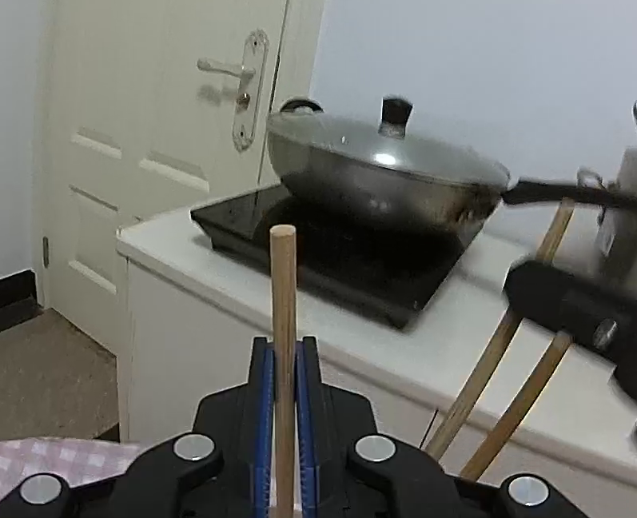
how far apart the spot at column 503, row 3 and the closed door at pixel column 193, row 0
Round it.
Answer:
2 feet
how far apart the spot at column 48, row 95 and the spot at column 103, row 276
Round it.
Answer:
2 feet
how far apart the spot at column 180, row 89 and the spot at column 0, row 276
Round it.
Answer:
3 feet
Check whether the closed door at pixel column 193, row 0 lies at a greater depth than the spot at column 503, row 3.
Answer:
yep
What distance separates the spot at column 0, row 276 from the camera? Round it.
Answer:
5 feet
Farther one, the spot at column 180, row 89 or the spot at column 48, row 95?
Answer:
the spot at column 48, row 95
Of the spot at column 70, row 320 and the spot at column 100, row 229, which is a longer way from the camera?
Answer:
the spot at column 70, row 320
